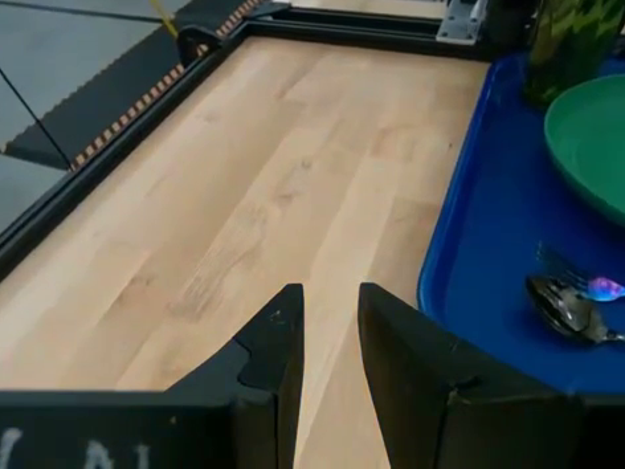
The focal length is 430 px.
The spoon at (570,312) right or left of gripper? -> right
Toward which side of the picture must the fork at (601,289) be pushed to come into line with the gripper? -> left
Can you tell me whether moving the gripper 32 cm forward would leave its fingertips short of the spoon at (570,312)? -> No
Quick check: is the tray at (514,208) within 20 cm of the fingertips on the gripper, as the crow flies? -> No
